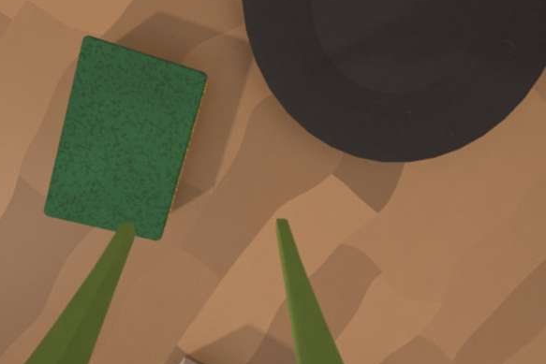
Right now, the plate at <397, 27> is 17.2 centimetres from the gripper tips.
Distance from the claw tips to the sponge at <124, 138> is estimated at 8.3 centimetres.
